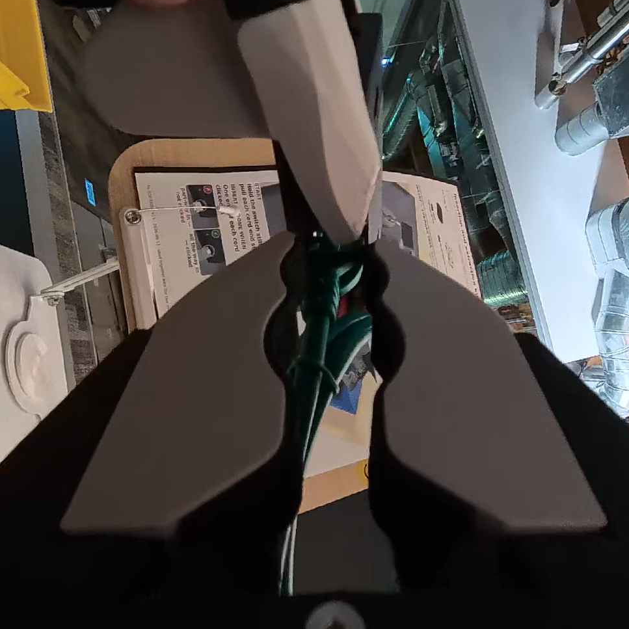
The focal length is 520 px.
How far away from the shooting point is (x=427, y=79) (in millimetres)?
4462

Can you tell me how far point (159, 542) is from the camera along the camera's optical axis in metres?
0.066

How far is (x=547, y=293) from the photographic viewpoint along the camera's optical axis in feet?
9.500

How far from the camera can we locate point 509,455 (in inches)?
2.88

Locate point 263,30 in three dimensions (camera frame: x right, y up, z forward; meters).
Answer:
(-0.009, 0.052, 0.091)

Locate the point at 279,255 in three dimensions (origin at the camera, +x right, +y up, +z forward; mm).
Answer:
(-7, 14, 118)

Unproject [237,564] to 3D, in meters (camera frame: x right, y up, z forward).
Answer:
(-0.010, -0.034, 0.077)

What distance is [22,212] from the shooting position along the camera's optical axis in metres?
0.559

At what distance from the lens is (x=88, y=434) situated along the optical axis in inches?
3.12

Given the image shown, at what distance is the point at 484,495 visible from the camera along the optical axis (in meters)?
0.068

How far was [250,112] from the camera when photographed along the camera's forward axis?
0.107m

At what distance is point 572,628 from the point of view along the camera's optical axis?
5.2cm
